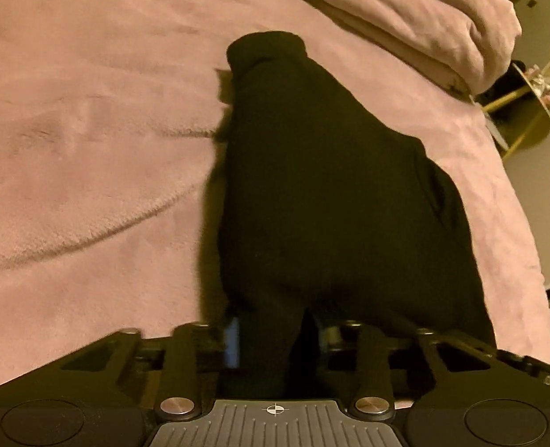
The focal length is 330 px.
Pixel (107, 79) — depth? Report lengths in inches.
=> roughly 7.4 inches
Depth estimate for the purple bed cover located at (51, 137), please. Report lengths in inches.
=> roughly 5.9 inches
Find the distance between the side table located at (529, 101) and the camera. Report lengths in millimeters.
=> roughly 1637 millimeters
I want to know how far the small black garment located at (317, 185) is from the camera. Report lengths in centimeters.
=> roughly 19.0 centimeters
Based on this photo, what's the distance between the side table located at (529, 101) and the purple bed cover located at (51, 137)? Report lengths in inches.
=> roughly 98.4 inches
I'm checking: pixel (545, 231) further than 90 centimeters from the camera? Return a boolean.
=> true
